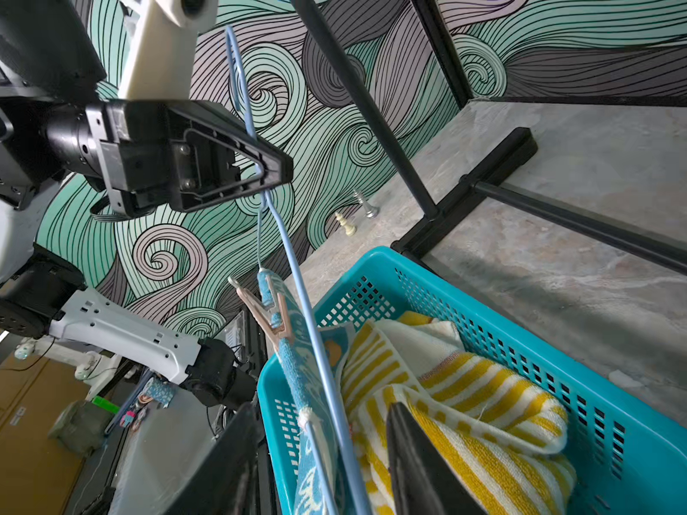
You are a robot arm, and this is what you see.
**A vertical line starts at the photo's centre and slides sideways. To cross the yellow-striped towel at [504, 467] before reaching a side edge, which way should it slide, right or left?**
right

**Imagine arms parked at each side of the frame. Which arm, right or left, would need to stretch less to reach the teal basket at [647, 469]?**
right

